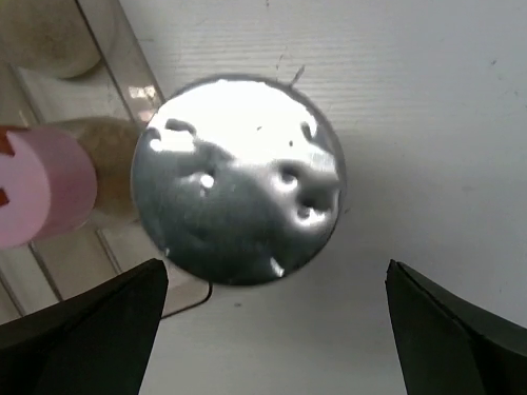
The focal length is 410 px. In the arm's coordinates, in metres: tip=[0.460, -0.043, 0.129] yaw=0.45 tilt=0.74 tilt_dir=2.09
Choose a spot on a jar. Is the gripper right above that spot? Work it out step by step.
Jar: pixel (17, 12)
Spot straight below the gripper: (294, 223)
Error right in the picture ≈ -0.116 m
Error up in the picture ≈ 0.102 m
Picture right, in the arm's axes = (cos(yaw), sin(yaw)) = (cos(0.45), sin(0.45)) = (0.900, 0.435)
Picture up, in the arm's axes = (-sin(yaw), cos(yaw)) = (-0.435, 0.900)
Move = error right × picture right + error up × picture up = -0.116 × (0.900, 0.435) + 0.102 × (-0.435, 0.900) = (-0.149, 0.041) m
New position = tip + move = (0.460, -0.043) + (-0.149, 0.041) = (0.311, -0.002) m
Distance to move = √((-0.149)² + 0.041²) = 0.155 m
Lined up (within 0.02 m)? 0.155 ≥ 0.02, so no
